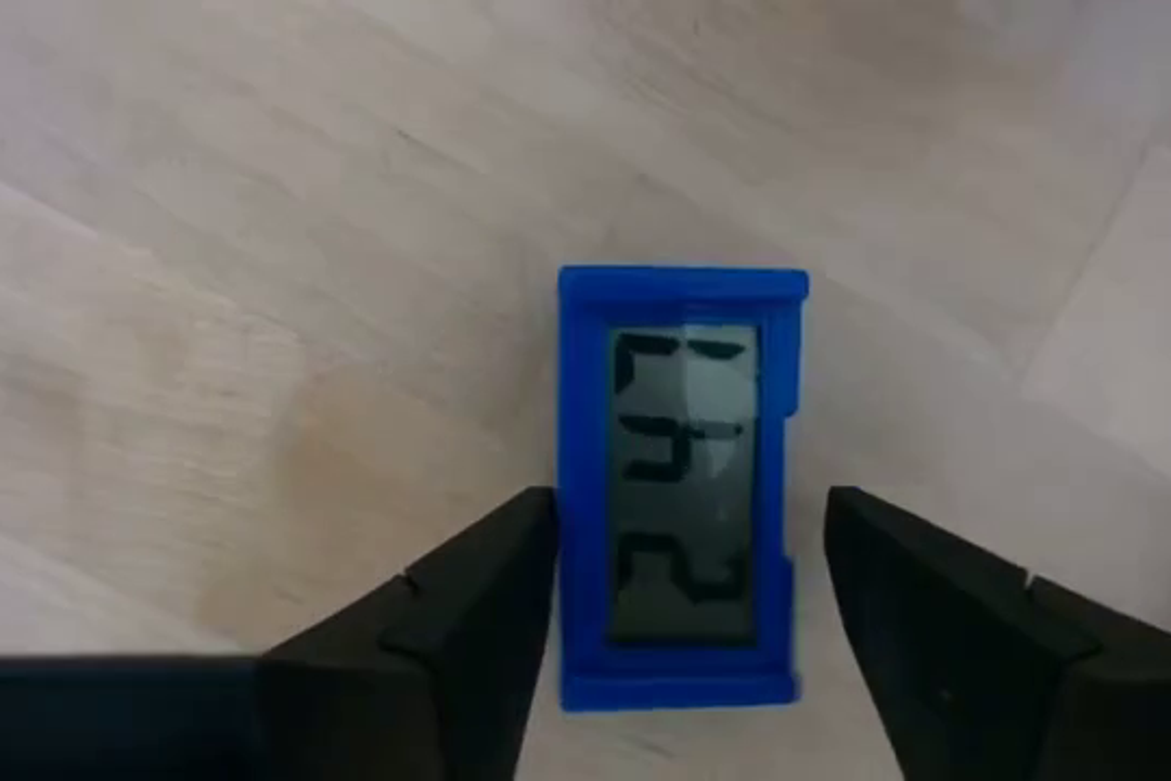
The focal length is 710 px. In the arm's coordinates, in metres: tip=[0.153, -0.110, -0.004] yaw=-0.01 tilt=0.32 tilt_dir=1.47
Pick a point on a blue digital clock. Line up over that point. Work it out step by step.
Blue digital clock: at (677, 335)
Spot straight below the gripper: (688, 515)
Error right in the picture ≈ -0.002 m
Error up in the picture ≈ 0.027 m
Picture right, in the arm's axes = (cos(yaw), sin(yaw)) = (cos(-0.01), sin(-0.01)) = (1.000, -0.010)
Picture up, in the arm's axes = (-sin(yaw), cos(yaw)) = (0.010, 1.000)
Move = error right × picture right + error up × picture up = -0.002 × (1.000, -0.010) + 0.027 × (0.010, 1.000) = (-0.002, 0.027) m
Goal = tip + move = (0.153, -0.110) + (-0.002, 0.027) = (0.151, -0.083) m
Length of the move = √((-0.002)² + 0.027²) = 0.027 m
Lined up before moving (within 0.02 m)? 0.027 ≥ 0.02, so no
